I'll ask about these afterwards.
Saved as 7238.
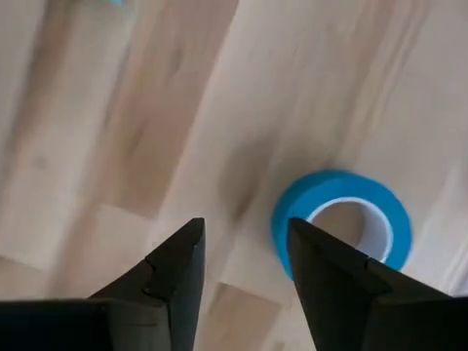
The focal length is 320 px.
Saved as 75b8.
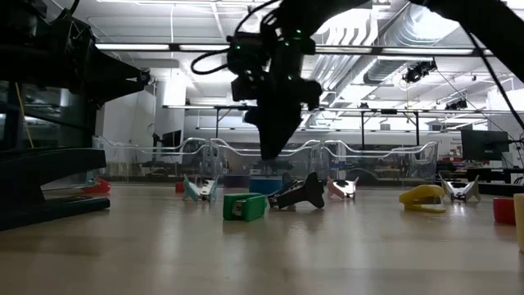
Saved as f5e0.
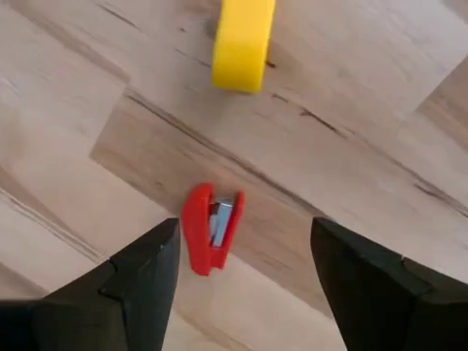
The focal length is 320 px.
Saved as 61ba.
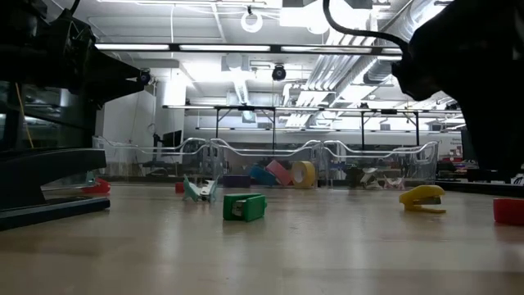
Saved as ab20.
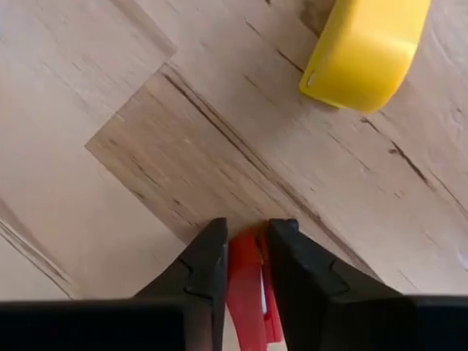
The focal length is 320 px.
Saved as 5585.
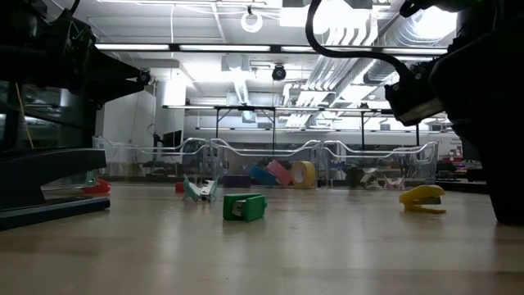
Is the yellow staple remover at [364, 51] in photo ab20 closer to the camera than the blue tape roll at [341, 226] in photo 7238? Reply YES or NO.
YES
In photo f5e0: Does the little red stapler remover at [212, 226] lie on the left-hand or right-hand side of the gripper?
left
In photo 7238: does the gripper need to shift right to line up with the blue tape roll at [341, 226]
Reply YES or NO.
YES
